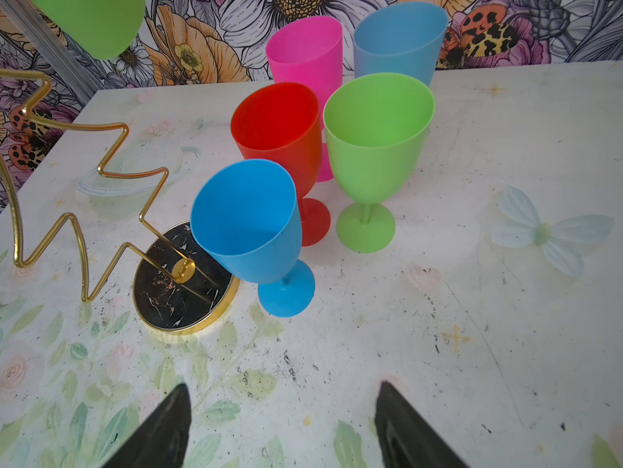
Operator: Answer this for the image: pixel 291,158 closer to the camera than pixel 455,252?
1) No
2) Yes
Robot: 2
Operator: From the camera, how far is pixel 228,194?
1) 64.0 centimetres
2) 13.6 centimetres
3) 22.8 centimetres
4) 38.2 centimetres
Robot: 3
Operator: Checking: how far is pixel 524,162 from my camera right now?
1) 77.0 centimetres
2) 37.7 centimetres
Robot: 2
